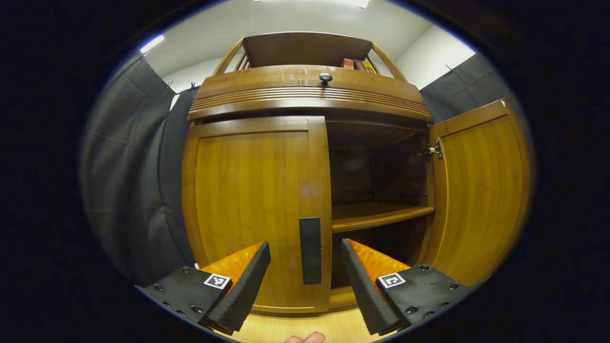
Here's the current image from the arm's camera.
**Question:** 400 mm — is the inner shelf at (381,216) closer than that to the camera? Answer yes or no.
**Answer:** Yes

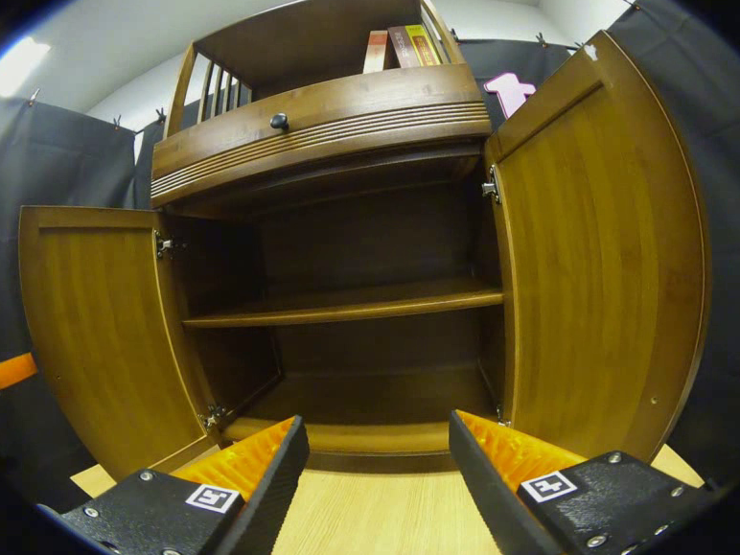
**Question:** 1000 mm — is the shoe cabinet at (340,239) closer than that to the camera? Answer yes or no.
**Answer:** Yes

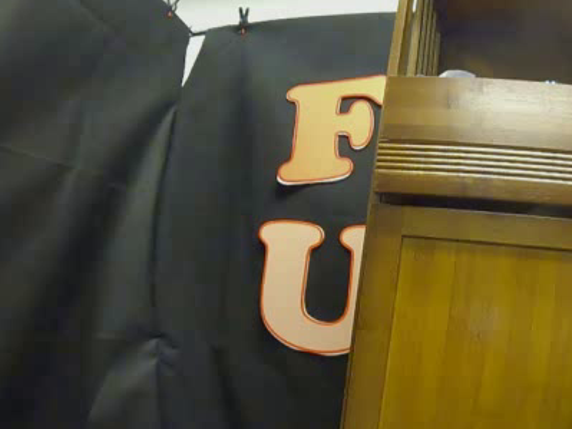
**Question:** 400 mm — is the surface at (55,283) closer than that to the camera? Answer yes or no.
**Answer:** No

